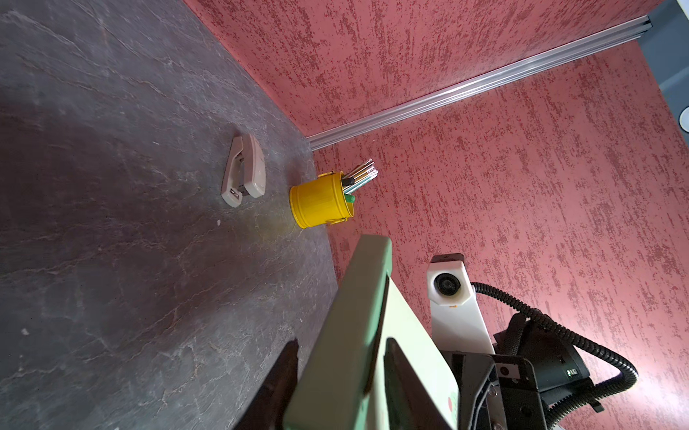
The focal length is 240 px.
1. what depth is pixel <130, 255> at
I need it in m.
Roughly 0.187 meters from the viewpoint.
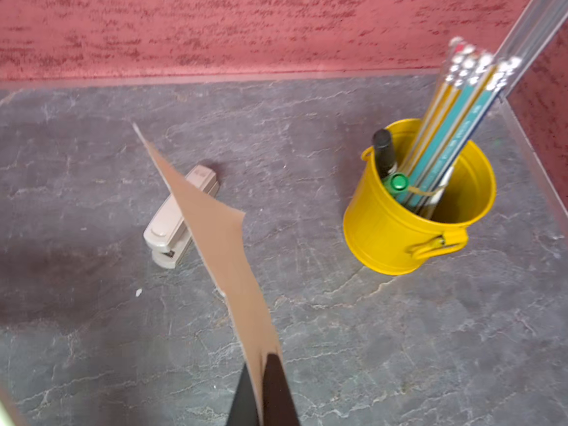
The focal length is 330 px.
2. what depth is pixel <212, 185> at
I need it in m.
Roughly 0.363 meters from the viewpoint.
